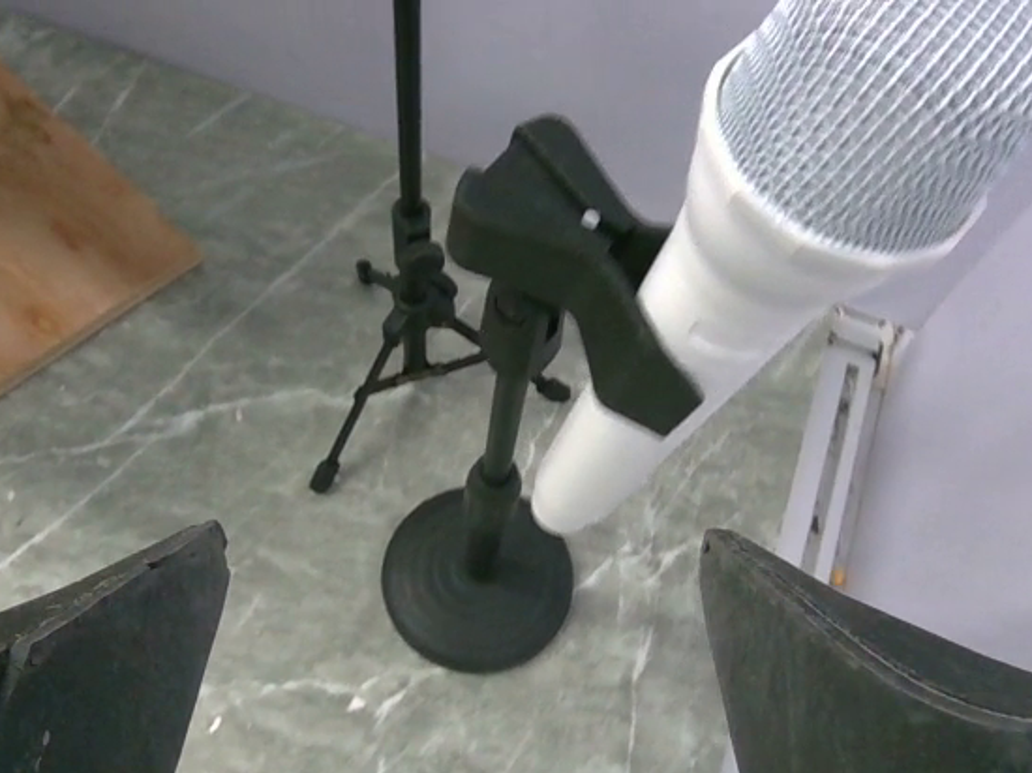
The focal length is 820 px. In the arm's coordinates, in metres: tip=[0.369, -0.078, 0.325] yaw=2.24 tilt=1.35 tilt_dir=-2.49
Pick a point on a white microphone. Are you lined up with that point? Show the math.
White microphone: at (875, 102)
Spot straight below the gripper: (439, 758)
Gap right in the picture ~ 0.056 m
Gap up in the picture ~ 0.043 m
Picture right, in the arm's axes = (cos(yaw), sin(yaw)) = (cos(2.24), sin(2.24)) = (-0.620, 0.784)
Picture up, in the arm's axes = (-sin(yaw), cos(yaw)) = (-0.784, -0.620)
Move = gap right * picture right + gap up * picture up = 0.056 * (-0.620, 0.784) + 0.043 * (-0.784, -0.620) = (-0.068, 0.017) m
New position = tip + move = (0.369, -0.078) + (-0.068, 0.017) = (0.301, -0.061) m
Distance to move = sqrt((-0.068)**2 + 0.017**2) = 0.070 m
Lined up (within 0.02 m)? 0.070 >= 0.02, so no
